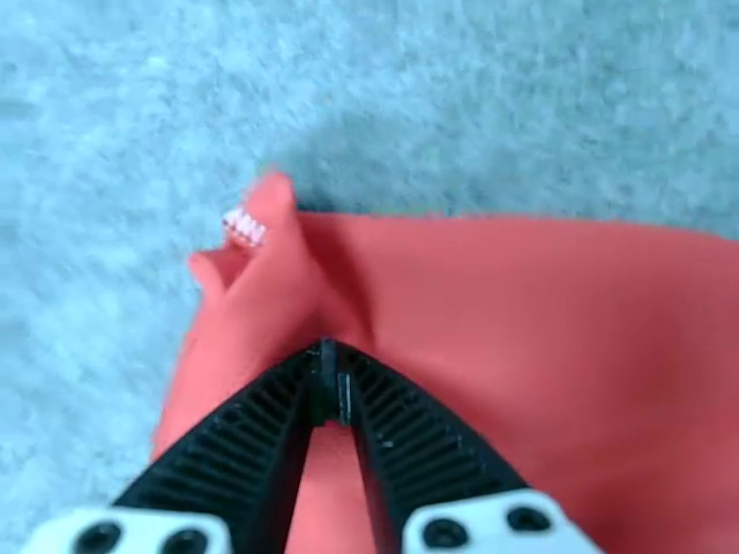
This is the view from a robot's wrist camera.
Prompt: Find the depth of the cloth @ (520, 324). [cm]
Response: 12.7

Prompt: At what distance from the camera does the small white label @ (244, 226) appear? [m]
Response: 0.125

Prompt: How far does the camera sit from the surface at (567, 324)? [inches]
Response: 5.0

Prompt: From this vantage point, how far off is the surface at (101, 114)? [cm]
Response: 12.6

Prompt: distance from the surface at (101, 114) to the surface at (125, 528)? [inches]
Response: 3.7

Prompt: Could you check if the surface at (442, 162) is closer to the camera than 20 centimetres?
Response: yes

